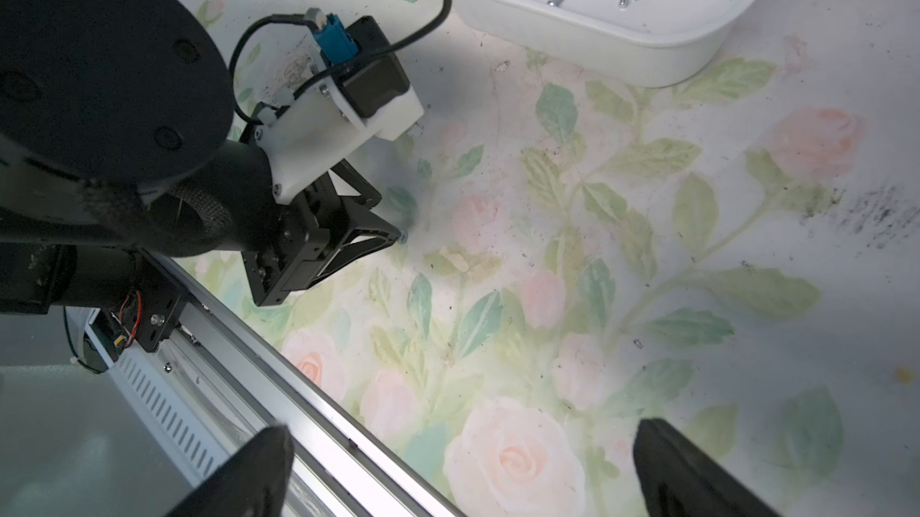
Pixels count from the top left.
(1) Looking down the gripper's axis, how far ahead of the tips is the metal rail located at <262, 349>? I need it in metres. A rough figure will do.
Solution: 0.20 metres
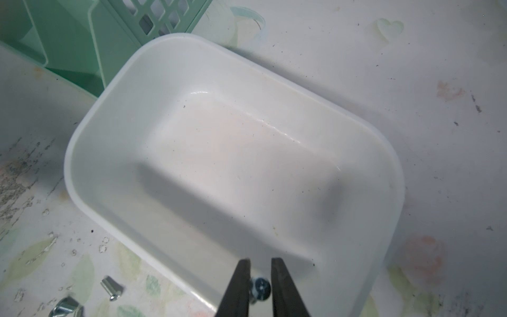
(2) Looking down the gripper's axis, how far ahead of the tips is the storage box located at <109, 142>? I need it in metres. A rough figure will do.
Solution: 0.09 metres
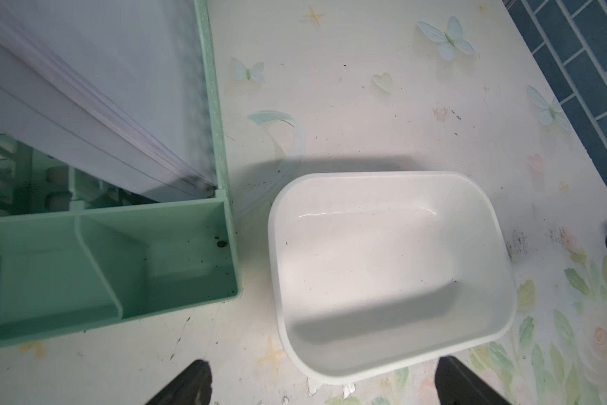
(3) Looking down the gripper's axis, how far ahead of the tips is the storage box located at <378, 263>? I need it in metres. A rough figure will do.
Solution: 0.17 metres
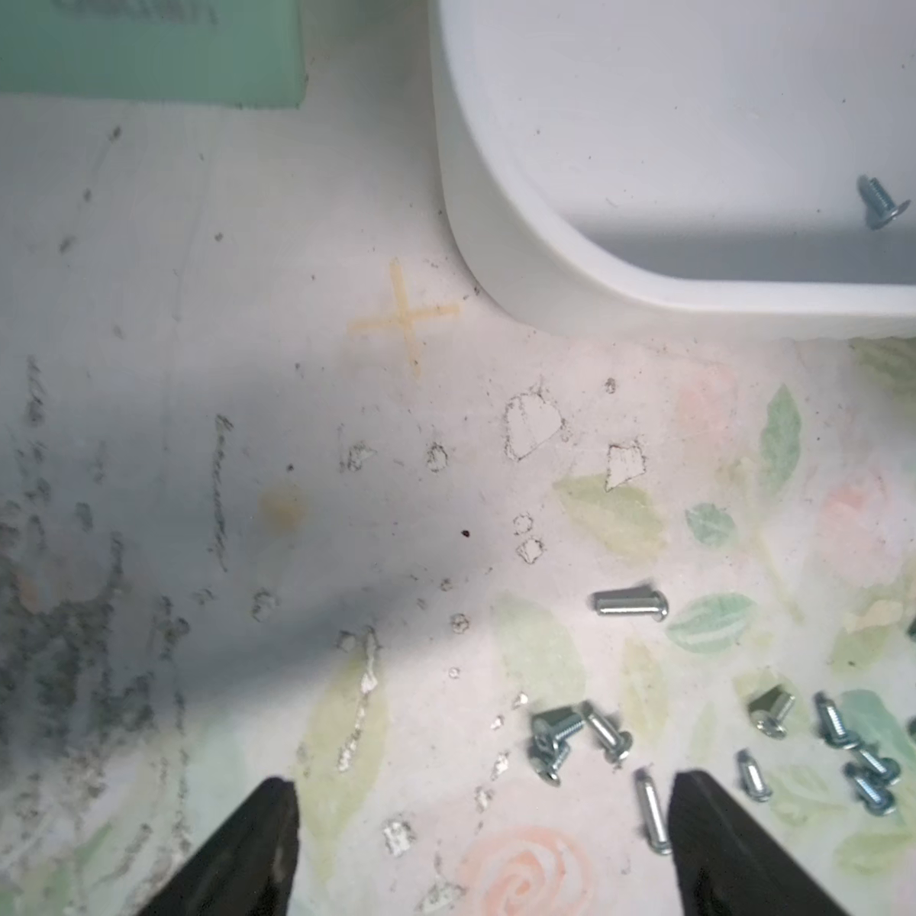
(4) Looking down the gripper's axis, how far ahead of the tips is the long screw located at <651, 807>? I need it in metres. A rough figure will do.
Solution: 0.05 metres
